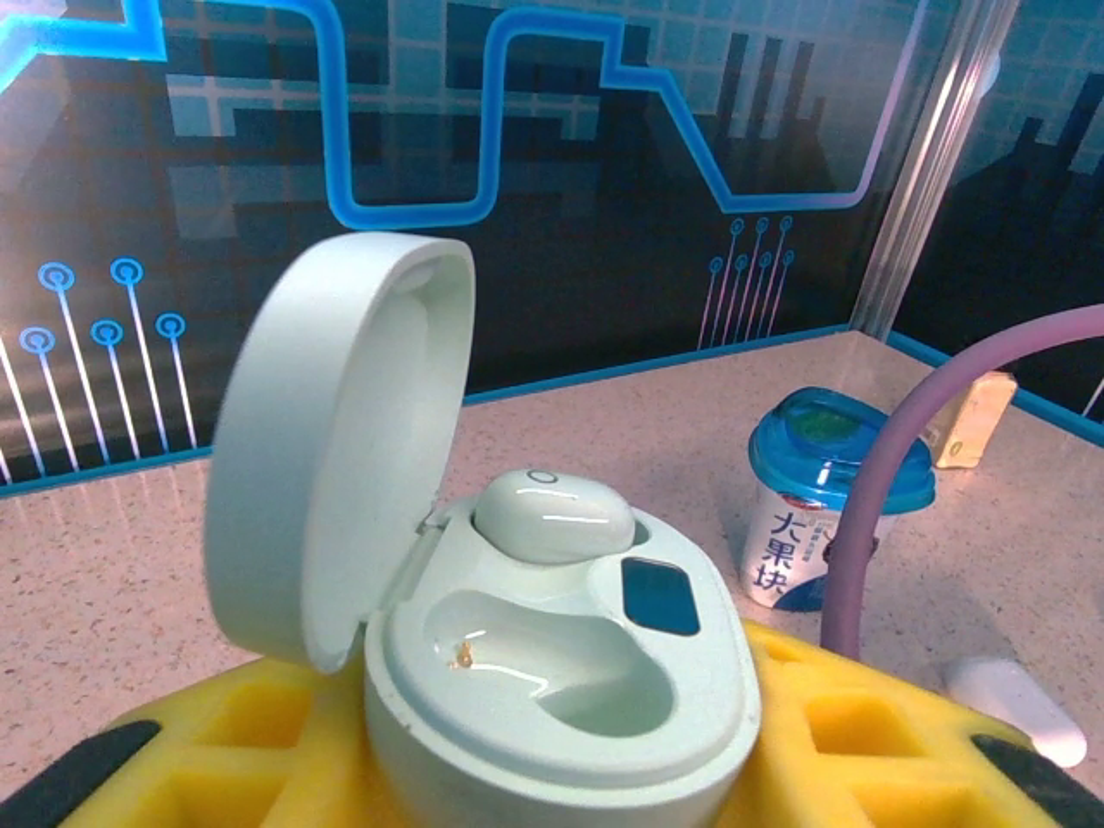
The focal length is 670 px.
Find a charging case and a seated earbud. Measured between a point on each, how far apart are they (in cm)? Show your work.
Charging case: pixel (573, 694), depth ≈ 6.6 cm
Seated earbud: pixel (545, 518), depth ≈ 8.1 cm
Difference across the image ≈ 1.5 cm
Depth difference = 8.1 - 6.6 = 1.5 cm
Total distance = sqrt(difference across the image^2 + depth difference^2) = sqrt(1.5^2 + 1.5^2) = 2.1 cm
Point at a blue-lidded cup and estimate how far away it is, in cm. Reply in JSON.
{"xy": [811, 447], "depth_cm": 35.8}
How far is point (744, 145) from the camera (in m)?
0.638
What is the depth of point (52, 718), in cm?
29.5
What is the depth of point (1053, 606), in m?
0.425
